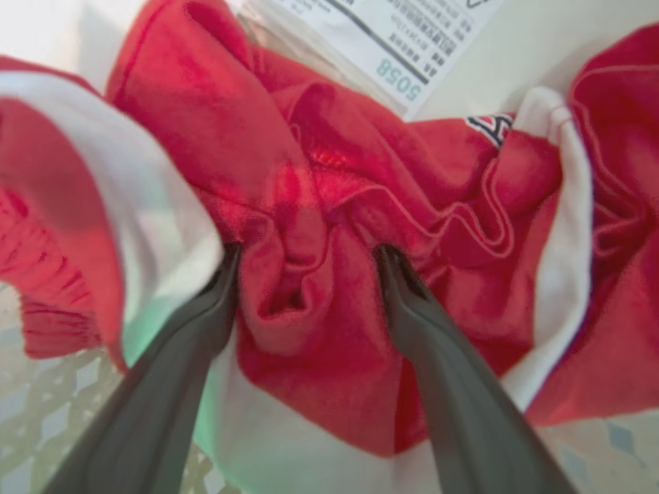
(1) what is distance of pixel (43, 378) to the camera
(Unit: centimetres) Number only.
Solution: 9.3
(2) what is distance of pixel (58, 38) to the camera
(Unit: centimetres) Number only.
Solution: 11.0
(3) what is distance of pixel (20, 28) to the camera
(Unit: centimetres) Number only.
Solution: 10.4
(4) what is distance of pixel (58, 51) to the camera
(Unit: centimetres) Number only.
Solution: 11.1
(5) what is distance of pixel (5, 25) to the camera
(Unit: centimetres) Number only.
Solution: 10.2
